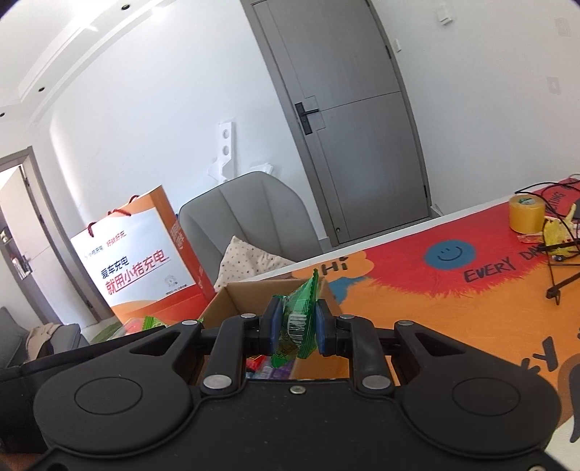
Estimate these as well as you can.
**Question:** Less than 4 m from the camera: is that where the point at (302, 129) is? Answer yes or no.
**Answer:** Yes.

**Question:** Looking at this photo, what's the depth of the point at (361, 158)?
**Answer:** ~1.85 m.

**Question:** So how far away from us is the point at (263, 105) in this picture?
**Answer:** ~1.71 m.

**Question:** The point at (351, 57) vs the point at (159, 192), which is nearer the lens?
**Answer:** The point at (159, 192).

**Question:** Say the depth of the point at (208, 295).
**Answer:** ~0.52 m.

